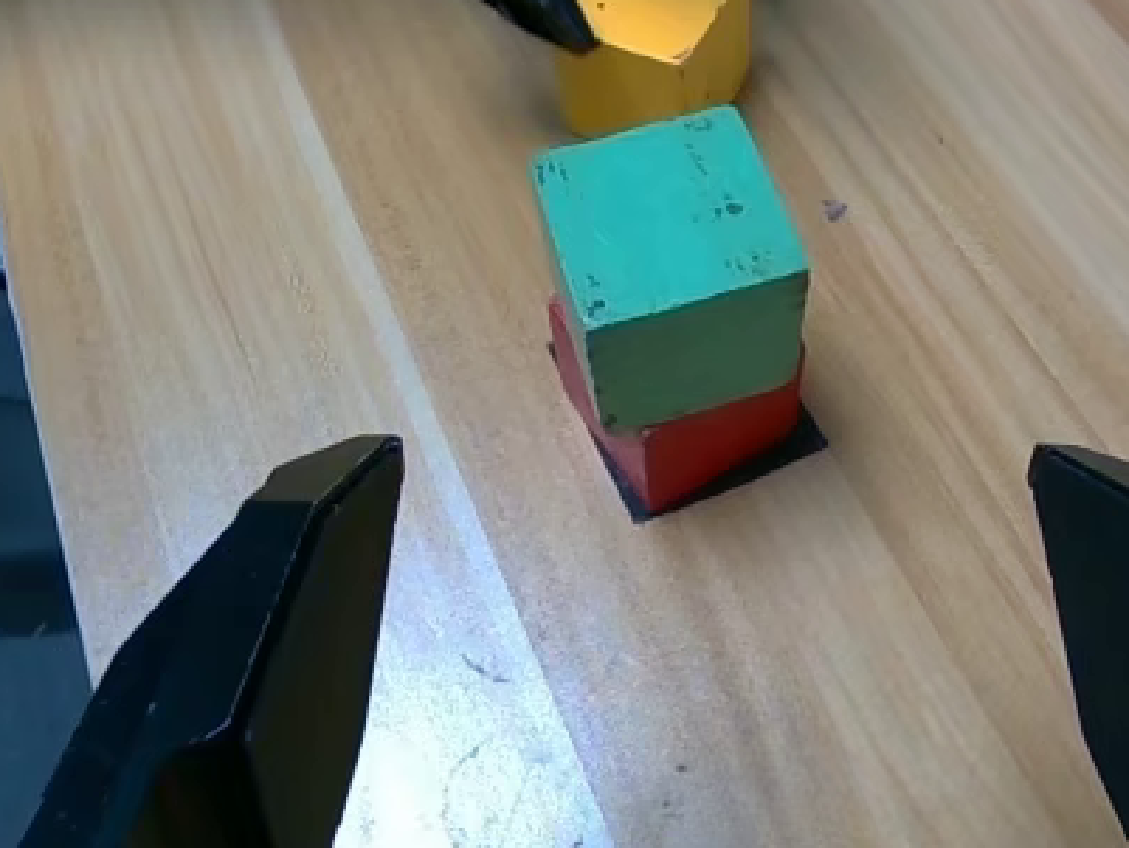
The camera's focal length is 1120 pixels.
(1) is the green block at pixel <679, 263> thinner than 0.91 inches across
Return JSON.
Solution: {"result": false}
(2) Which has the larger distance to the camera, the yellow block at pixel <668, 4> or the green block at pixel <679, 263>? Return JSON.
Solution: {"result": "yellow block"}
